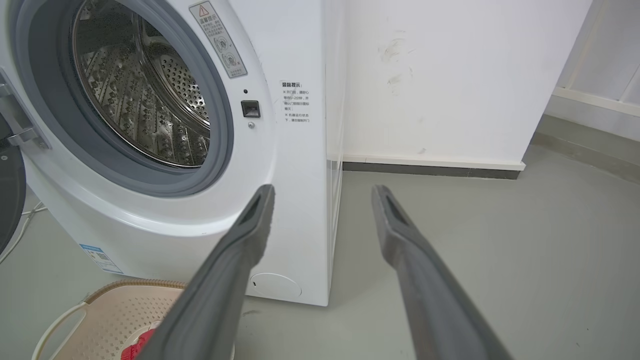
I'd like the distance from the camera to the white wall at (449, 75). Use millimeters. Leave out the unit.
780

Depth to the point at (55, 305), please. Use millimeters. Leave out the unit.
599

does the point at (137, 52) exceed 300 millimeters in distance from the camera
Yes.

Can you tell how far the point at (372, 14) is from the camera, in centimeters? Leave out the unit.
71.9

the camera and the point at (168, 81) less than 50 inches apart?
Yes.

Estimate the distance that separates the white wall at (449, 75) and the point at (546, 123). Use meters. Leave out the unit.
0.835

